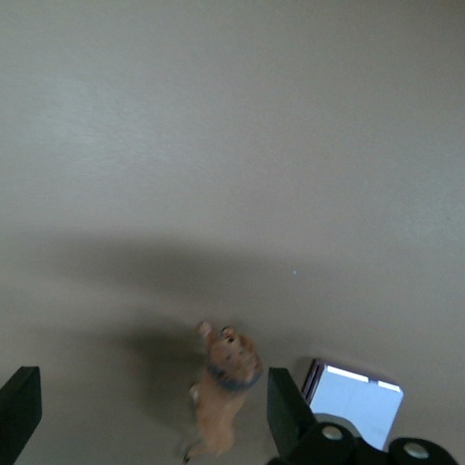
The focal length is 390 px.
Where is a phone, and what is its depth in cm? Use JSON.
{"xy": [356, 402], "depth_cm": 29.4}
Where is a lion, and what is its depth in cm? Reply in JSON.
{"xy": [222, 400], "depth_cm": 24.5}
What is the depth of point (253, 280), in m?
0.291
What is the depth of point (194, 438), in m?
0.301
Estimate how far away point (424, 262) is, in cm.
29.9
